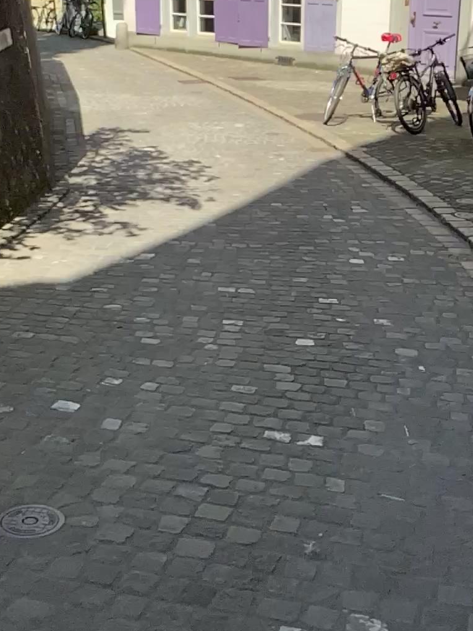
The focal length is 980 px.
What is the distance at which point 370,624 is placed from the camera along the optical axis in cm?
238

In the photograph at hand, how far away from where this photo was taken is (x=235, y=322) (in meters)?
4.64

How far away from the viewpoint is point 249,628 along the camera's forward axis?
7.67 feet

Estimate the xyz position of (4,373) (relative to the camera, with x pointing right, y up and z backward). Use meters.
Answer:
(-0.91, -0.23, -3.84)

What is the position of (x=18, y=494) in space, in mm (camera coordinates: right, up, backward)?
(-637, -520, -2890)

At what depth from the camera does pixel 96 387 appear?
12.4ft

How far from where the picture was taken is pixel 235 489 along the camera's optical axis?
9.93 feet

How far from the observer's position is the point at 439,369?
4.19 m

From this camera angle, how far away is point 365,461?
129 inches

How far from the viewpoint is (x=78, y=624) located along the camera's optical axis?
2307 millimetres

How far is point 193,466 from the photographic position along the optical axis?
3.16 meters
